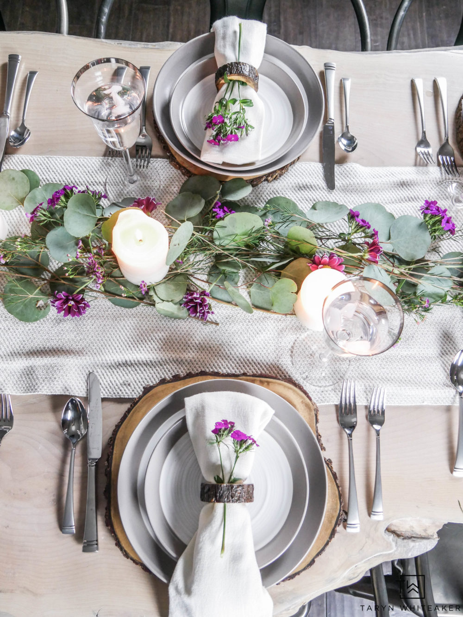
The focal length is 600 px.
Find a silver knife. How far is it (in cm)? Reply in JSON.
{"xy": [93, 460], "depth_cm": 79.0}
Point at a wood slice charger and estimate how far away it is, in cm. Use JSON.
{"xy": [188, 379], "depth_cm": 81.4}
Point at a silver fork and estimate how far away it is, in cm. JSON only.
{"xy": [349, 429], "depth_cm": 81.8}
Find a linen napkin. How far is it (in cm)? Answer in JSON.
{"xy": [254, 112], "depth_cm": 83.1}
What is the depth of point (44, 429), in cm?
81.2
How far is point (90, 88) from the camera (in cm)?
82.3
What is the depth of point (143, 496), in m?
0.769
